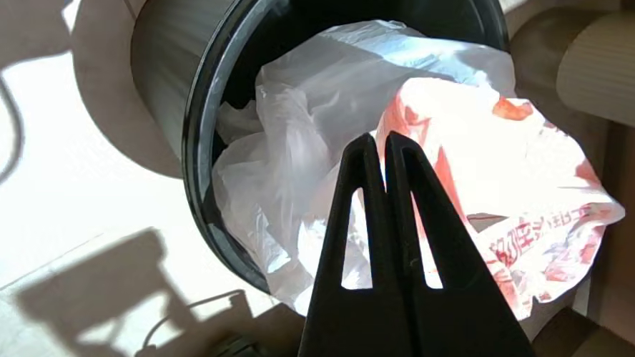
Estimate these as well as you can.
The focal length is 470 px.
1. Determine the distance from the spot at pixel (104, 313) to the spot at pixel (129, 132). (in millimetres) Return JSON.
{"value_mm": 236}
2. The spot at pixel (83, 316) — depth? (in millimetres) Return JSON.
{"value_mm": 581}
3. Is the spot at pixel (104, 313) nearer than 300 mm to the camera or not? Return JSON.
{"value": false}
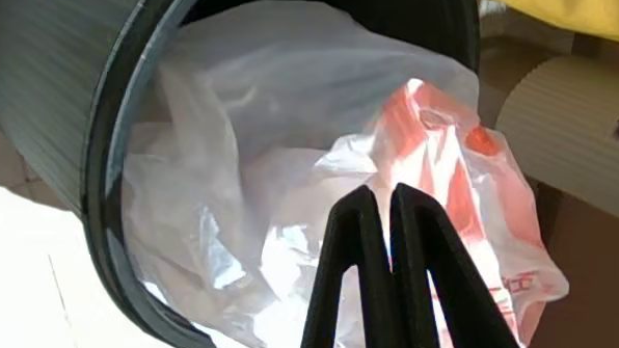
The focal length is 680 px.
4. Determine the distance from the spot at pixel (82, 299) to the spot at pixel (603, 257). (in millimetres) Return JSON.
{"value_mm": 736}
5. The spot at pixel (0, 225) — depth? (in millimetres) Return JSON.
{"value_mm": 531}
6. Is the spot at pixel (26, 333) nearer than 770 mm to the camera or not? Return JSON.
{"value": true}
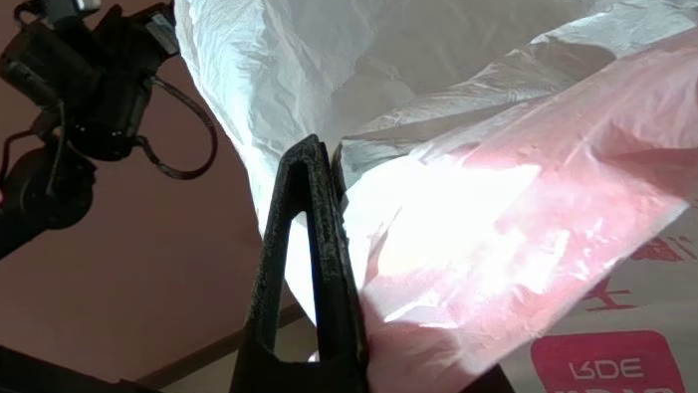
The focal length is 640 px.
7. Determine the distance from the spot at pixel (222, 374) to the spot at pixel (2, 320). (in millimetres) Return JSON.
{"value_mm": 351}
8. The spot at pixel (75, 256) — depth? (in millimetres) Return JSON.
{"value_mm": 852}
9. Is the spot at pixel (209, 330) nearer than 510 mm to the camera or not? Return JSON.
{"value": false}
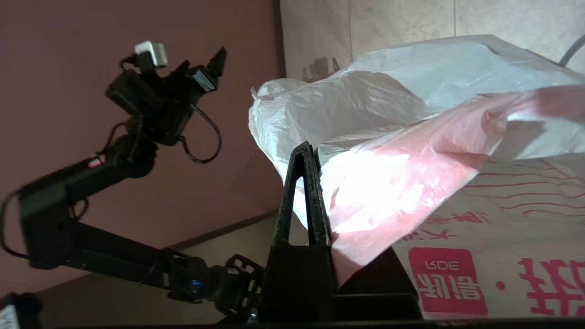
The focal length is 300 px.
10. Determine the distance from the spot at pixel (285, 26) to the spot at pixel (260, 175). (in millimetres) Return JSON.
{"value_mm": 583}
11. The spot at pixel (263, 50) — depth? (in millimetres) Return JSON.
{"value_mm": 1097}
12. Is the spot at pixel (53, 162) nearer than 1000 mm to the camera or not? Return JSON.
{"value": true}
